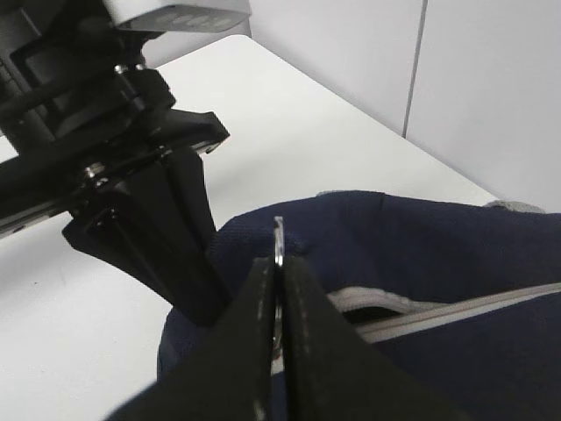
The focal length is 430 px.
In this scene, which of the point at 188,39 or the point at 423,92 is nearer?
the point at 423,92

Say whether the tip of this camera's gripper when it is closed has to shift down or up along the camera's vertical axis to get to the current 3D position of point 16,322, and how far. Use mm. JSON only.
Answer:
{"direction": "down", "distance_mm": 106}

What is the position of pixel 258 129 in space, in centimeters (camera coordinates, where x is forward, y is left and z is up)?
(61.7, 3.5, 9.4)

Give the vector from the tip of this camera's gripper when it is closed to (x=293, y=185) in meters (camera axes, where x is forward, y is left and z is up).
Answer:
(0.412, -0.014, 0.037)

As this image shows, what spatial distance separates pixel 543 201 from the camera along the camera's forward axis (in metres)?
0.432

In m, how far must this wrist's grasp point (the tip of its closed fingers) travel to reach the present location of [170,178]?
0.086

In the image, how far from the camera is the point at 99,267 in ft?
1.572

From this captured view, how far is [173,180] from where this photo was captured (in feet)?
0.610

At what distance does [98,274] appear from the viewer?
47.3 centimetres

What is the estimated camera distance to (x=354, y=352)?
0.240 feet

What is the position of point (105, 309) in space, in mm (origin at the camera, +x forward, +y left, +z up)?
(442, 180, -117)

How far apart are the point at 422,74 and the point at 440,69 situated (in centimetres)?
2.8

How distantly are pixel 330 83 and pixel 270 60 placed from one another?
0.446 feet

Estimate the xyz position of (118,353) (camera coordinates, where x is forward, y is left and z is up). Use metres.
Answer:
(0.406, 0.153, -0.149)

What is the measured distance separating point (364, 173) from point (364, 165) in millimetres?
14

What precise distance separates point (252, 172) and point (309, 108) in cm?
14.7

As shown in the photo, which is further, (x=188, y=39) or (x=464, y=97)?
(x=188, y=39)

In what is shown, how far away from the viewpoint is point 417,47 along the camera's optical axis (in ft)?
1.559

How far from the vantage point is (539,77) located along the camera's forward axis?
372mm

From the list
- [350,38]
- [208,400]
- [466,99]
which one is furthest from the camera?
[350,38]

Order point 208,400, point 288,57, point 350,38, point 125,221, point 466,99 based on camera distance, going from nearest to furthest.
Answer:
point 208,400, point 125,221, point 466,99, point 350,38, point 288,57

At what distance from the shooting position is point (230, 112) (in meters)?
0.652

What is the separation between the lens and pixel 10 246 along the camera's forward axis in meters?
0.520

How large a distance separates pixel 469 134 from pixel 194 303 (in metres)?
0.393

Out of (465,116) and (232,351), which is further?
(465,116)

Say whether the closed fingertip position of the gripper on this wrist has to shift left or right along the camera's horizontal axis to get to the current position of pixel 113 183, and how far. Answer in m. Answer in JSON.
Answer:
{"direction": "left", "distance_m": 0.066}
